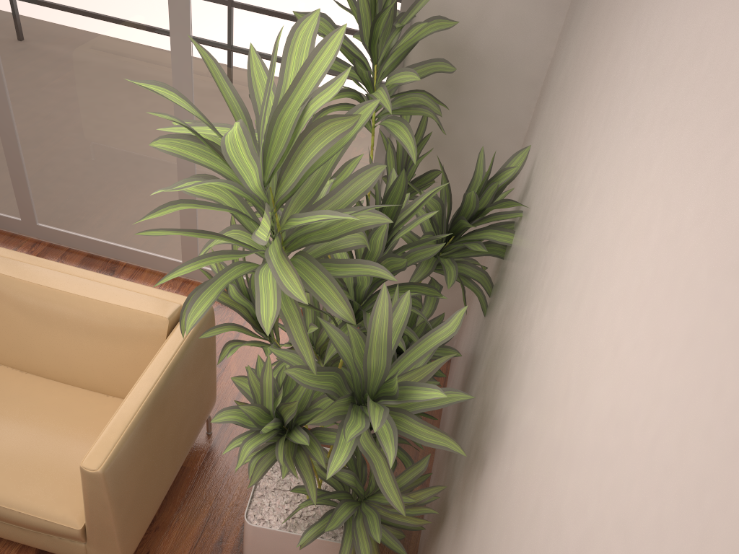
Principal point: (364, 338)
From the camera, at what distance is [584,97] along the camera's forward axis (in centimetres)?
165

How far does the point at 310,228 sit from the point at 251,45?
0.43m

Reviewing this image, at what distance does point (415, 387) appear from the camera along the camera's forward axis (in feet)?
5.00

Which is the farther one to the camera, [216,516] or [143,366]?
[216,516]

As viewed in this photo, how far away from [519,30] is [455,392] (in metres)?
1.67

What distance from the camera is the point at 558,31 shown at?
2557 millimetres

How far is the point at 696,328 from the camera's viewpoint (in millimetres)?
663

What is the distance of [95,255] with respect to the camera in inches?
153

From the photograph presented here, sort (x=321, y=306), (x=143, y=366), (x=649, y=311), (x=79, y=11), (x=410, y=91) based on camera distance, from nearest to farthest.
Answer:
(x=649, y=311), (x=410, y=91), (x=143, y=366), (x=79, y=11), (x=321, y=306)

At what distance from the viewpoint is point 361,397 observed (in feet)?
5.39

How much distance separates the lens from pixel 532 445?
4.01ft

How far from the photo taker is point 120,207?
3.61 metres

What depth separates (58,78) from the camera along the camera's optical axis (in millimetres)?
3171

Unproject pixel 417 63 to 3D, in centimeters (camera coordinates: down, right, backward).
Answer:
(-103, 20, -238)

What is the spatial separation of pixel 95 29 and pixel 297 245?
2119mm

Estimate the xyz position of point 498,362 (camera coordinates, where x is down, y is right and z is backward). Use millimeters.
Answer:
(71, 402, -1917)

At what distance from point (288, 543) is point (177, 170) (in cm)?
203

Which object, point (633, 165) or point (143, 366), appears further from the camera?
point (143, 366)

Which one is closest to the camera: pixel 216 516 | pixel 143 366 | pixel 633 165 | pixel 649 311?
pixel 649 311

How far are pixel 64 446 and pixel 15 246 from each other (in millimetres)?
1991

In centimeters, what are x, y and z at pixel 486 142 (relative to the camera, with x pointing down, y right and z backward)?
(-90, 56, -291)

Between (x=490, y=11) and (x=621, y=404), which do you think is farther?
(x=490, y=11)

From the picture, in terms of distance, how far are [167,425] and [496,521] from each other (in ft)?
4.69
